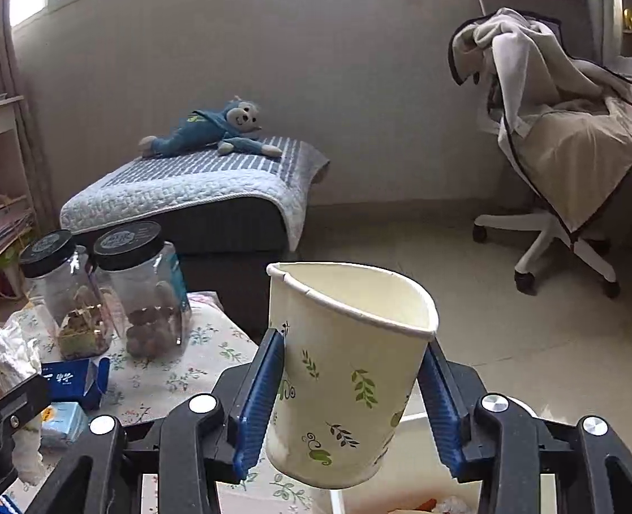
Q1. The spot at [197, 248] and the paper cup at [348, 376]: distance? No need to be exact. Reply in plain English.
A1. Measured point to point, the spot at [197, 248] and the paper cup at [348, 376] are 64 centimetres apart.

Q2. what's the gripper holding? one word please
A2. cup

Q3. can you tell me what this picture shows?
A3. it shows a room with a stuffed toy lying on a bed, a draped office chair, two dark-lidded jars on a floral cloth, and a gripper in the foreground.

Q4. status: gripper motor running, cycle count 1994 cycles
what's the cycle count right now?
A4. 1994 cycles

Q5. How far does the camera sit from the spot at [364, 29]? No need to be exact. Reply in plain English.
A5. The spot at [364, 29] has a depth from the camera of 100 centimetres.

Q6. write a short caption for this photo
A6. a gripper holds up a leaf-patterned item above a cluttered table in a bedroom.

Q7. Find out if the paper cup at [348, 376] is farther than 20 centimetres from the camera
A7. Nope

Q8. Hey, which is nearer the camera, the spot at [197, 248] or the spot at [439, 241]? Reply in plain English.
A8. Depth-wise, of the spot at [197, 248] and the spot at [439, 241], the nearer is the spot at [197, 248].

